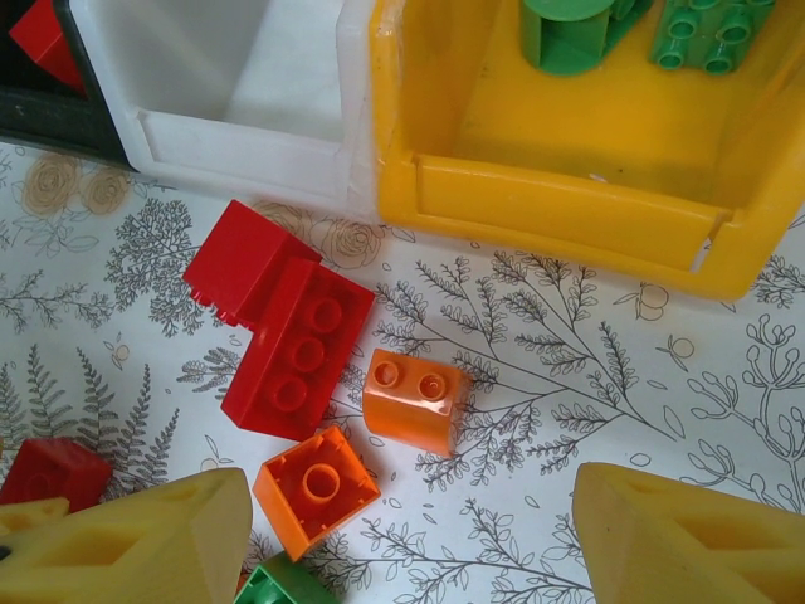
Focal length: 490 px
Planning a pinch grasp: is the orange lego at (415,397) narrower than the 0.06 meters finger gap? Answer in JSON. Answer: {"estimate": true}
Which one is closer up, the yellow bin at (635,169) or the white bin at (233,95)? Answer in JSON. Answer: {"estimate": "yellow bin"}
